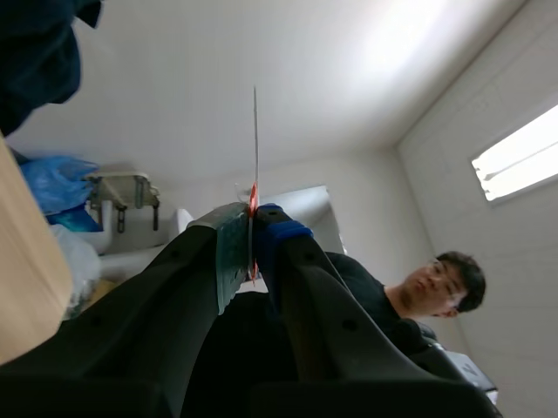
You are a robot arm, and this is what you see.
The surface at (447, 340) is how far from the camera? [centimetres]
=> Approx. 234.7 centimetres.
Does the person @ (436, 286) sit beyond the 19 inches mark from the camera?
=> Yep.
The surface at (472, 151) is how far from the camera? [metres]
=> Approx. 1.868 metres.
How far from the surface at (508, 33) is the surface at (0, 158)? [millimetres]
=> Approx. 1835 millimetres.
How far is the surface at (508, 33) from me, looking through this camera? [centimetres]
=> Approx. 146.8 centimetres.
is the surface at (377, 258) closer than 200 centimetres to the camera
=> Nope.
